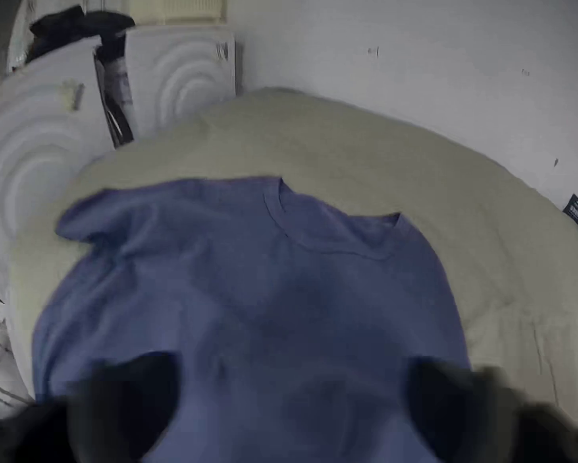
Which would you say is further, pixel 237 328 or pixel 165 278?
pixel 165 278

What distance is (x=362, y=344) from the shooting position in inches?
5.83

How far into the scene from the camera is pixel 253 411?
4.36 inches

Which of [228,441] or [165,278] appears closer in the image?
[228,441]

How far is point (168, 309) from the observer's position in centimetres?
16.2

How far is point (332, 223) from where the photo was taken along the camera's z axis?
0.804 ft

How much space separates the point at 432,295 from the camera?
18.0 cm

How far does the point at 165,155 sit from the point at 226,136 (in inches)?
5.09

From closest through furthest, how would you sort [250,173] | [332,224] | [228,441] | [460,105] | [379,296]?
[228,441] → [379,296] → [332,224] → [250,173] → [460,105]

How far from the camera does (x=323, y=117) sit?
1.911 ft

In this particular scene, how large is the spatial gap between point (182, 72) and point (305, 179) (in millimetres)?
700

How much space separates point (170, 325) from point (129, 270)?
0.304 ft

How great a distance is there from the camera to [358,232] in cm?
23.6

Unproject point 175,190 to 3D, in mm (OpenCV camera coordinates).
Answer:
(-156, -60, 285)

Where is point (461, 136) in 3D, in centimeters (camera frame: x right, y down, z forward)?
(71.8, -42.4, 71.9)

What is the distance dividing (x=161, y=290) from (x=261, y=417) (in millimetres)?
139

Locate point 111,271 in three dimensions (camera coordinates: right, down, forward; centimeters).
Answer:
(-18.9, 3.7, 19.0)

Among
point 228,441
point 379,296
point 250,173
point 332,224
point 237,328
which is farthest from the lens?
point 250,173

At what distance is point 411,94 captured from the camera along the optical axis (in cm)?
73.3

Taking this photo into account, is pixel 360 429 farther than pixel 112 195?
No

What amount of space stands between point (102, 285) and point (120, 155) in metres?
0.369

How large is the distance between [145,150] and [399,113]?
0.922m

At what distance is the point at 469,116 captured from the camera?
0.656 metres
